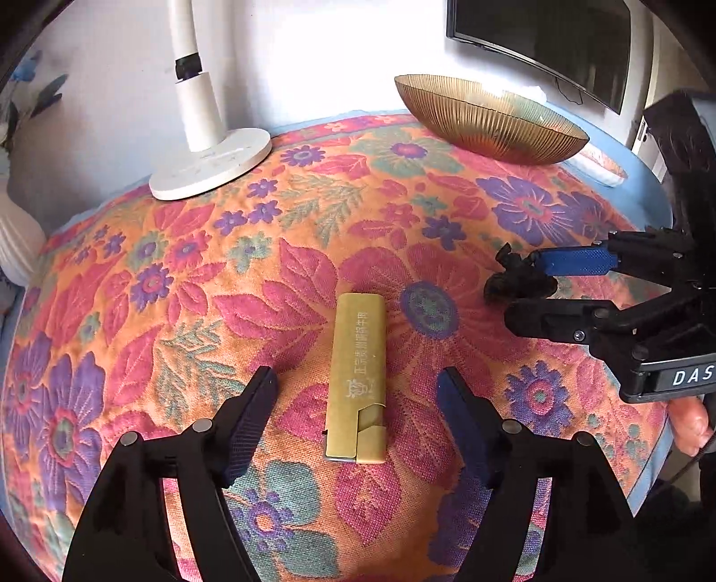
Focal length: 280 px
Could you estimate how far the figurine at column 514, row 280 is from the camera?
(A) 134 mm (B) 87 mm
(A)
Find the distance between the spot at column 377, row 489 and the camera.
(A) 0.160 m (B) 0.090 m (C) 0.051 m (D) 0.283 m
(B)
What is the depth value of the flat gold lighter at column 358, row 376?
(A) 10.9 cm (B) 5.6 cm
(A)
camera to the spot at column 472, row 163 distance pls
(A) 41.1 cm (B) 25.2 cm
(B)
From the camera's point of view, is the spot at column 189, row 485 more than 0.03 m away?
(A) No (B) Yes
(B)
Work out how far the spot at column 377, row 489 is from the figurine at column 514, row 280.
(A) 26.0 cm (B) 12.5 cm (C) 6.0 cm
(B)
